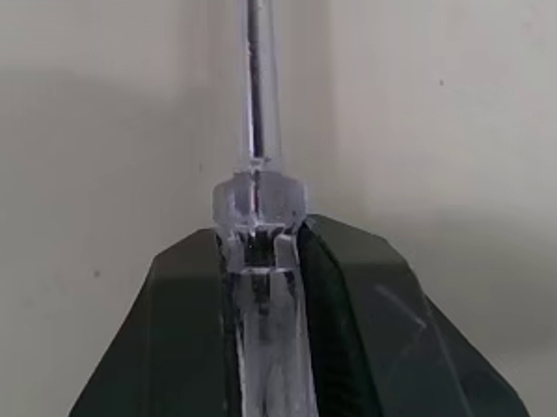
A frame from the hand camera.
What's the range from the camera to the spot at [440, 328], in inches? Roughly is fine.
3 inches
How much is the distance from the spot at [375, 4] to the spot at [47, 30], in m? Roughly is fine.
0.05 meters
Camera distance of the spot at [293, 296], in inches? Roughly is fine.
4 inches
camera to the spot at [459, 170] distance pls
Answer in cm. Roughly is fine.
11 centimeters
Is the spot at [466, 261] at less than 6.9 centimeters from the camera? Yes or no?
no
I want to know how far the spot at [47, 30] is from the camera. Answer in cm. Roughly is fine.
11 centimeters
